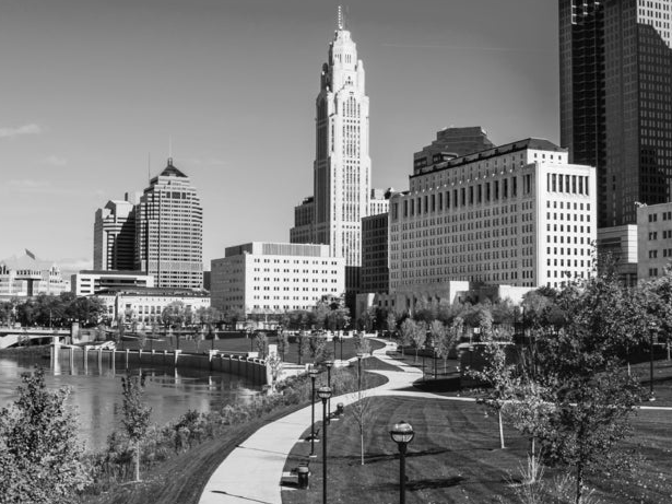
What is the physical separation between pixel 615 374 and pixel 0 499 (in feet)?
61.1

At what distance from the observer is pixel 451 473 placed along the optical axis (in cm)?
3756

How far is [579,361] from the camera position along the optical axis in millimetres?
28444

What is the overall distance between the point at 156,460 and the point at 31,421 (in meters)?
21.0

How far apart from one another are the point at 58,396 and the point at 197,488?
25.1 feet

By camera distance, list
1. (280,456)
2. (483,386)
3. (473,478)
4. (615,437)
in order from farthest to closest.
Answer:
(483,386) > (280,456) > (473,478) > (615,437)

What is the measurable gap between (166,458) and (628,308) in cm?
2974

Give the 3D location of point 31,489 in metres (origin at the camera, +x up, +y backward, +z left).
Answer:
(-5.67, -20.79, 7.28)

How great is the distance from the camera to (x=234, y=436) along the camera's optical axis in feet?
172

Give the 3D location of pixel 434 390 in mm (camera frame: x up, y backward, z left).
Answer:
(-12392, -78226, -8749)

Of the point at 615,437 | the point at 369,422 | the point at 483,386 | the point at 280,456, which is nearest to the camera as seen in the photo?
the point at 615,437

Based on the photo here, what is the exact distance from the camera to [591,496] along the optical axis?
30.8 m

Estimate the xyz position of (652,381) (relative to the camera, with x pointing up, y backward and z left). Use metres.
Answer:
(-9.81, -66.85, -24.02)

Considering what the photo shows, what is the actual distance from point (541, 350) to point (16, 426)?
739 inches

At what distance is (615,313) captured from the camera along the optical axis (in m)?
29.3

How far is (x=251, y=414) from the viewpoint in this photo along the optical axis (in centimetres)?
7058

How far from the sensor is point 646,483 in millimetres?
32159

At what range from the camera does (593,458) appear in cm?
2708

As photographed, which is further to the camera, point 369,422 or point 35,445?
point 369,422

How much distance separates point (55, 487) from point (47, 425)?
4509 millimetres

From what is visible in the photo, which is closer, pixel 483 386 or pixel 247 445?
pixel 247 445

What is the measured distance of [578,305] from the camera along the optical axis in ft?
99.0

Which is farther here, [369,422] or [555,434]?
[369,422]
